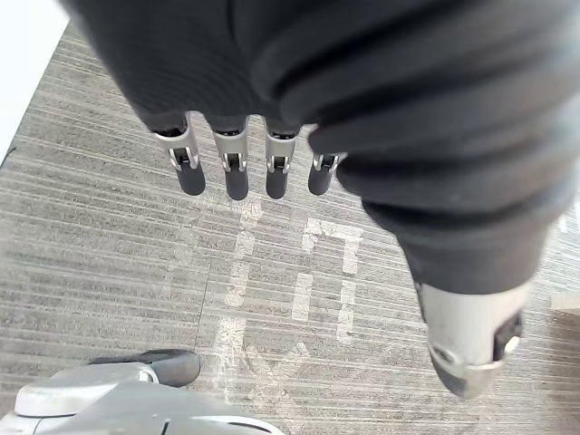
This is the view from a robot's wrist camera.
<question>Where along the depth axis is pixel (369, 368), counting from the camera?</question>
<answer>0.663 m</answer>
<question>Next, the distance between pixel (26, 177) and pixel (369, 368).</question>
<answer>0.886 m</answer>
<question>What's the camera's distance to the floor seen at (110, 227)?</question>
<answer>0.613 m</answer>
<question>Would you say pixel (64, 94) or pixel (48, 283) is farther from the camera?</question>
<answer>Pixel (64, 94)</answer>
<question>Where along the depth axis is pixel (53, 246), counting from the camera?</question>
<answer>0.575 m</answer>
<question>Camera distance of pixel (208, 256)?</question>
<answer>0.655 m</answer>
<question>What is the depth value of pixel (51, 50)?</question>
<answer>0.602 m</answer>
